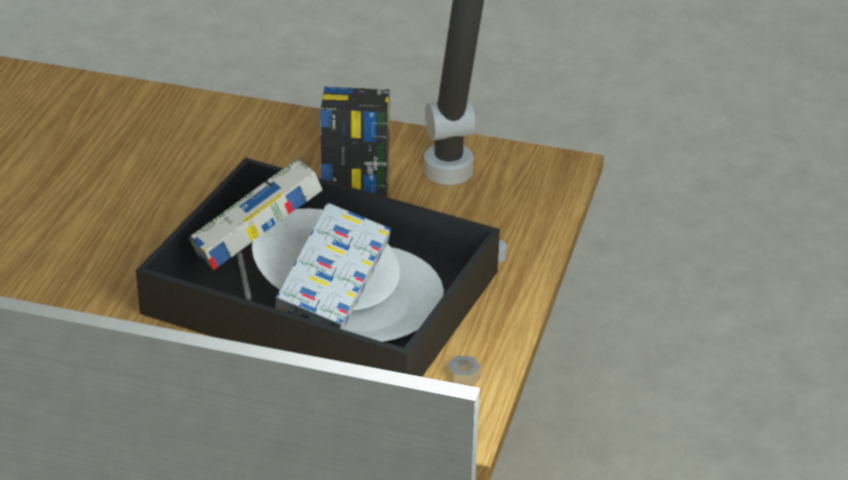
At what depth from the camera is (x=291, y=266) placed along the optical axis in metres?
2.635

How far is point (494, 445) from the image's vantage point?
241.2cm

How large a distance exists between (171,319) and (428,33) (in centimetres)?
207.4

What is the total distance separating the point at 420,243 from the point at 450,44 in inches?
11.13

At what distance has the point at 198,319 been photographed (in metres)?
2.567

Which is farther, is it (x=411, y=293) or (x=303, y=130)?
(x=303, y=130)

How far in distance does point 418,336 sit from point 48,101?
89.0 centimetres

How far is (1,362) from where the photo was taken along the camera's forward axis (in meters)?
2.299

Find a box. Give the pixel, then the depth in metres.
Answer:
(255, 213), 2.610 metres

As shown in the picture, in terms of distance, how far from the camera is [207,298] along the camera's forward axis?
2.538m

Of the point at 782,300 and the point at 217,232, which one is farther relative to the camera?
the point at 782,300

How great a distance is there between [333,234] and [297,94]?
1.785 m

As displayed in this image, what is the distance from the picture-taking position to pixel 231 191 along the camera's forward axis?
9.039 feet

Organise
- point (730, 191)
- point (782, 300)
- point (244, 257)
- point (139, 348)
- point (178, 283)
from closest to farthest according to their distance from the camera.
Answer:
point (139, 348) → point (178, 283) → point (244, 257) → point (782, 300) → point (730, 191)

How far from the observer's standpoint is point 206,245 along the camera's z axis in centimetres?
259.1

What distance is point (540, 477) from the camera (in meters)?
3.330

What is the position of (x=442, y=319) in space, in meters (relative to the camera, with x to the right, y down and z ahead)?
(0.024, 0.104, 2.529)

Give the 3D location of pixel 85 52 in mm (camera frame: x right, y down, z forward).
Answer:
(-782, -433, 4451)
